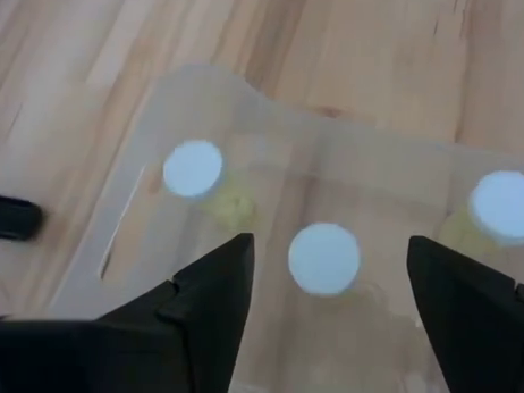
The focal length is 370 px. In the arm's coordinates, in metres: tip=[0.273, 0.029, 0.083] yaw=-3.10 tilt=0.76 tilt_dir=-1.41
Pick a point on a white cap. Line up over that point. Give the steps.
White cap: pixel (509, 200)
Where the gripper would land: (340, 269)
Gap right in the picture ≈ 0.060 m
Gap up in the picture ≈ 0.023 m
Picture right, in the arm's axes = (cos(yaw), sin(yaw)) = (cos(-3.10), sin(-3.10)) = (-0.999, -0.042)
Picture up, in the arm's axes = (-sin(yaw), cos(yaw)) = (0.042, -0.999)
Move = gap right · picture right + gap up · picture up = 0.060 · (-0.999, -0.042) + 0.023 · (0.042, -0.999) = (-0.059, -0.025) m
Target = tip + move = (0.273, 0.029) + (-0.059, -0.025) = (0.214, 0.004) m
Distance to move = √((-0.059)² + (-0.025)²) = 0.064 m
Lined up before moving (within 0.02 m)? 0.064 ≥ 0.02, so no
